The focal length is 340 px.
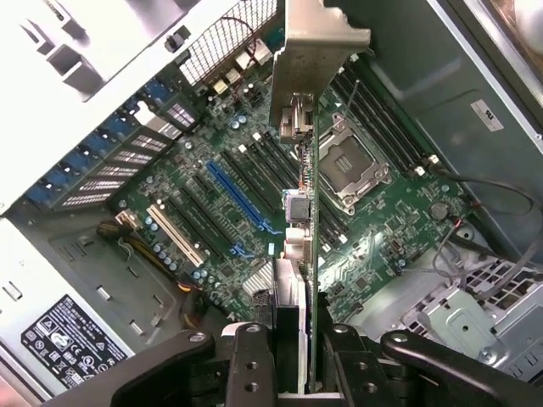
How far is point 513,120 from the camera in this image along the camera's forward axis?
24.4 centimetres

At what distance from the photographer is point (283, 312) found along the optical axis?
119 mm

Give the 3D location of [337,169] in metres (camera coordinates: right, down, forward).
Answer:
(0.076, -0.044, 0.380)

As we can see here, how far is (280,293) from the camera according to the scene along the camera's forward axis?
0.13 m

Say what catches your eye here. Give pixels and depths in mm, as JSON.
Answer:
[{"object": "bare processor socket", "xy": [350, 170], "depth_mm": 381}, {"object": "gpu", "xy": [299, 213], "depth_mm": 137}, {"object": "large green motherboard", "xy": [373, 246], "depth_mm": 391}]

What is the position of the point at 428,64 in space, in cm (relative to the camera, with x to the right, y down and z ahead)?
(14.0, -12.8, 29.4)

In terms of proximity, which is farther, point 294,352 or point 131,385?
point 294,352

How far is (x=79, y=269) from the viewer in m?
0.26

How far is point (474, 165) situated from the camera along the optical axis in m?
0.34

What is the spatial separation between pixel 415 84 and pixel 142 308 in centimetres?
33.9

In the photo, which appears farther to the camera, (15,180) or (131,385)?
(15,180)

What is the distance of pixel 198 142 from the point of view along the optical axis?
377mm

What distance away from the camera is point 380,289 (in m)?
0.40

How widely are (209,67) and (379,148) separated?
0.675ft

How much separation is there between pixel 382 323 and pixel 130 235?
1.035 ft

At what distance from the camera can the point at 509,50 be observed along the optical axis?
396 millimetres

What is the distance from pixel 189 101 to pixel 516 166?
0.30m

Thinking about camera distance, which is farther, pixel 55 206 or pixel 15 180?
pixel 55 206
